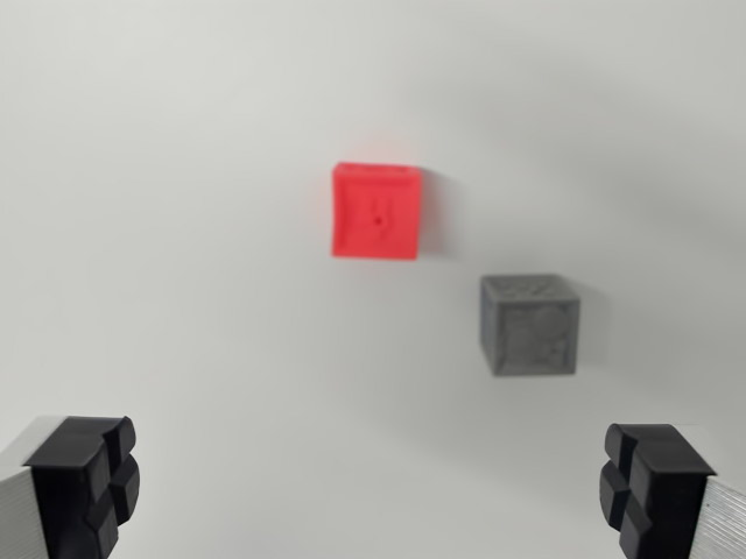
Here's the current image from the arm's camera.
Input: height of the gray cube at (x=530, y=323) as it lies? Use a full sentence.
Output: In this pose, the height of the gray cube at (x=530, y=323) is 5.4 centimeters.
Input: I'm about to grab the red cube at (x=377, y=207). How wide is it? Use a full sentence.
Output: The real width of the red cube at (x=377, y=207) is roughly 5.1 centimeters.
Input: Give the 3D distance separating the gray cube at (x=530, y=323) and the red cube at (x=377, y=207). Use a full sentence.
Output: From the gray cube at (x=530, y=323) to the red cube at (x=377, y=207) it is 12.2 centimeters.
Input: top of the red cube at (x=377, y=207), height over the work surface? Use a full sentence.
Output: The top of the red cube at (x=377, y=207) is 5.1 centimeters above the work surface.
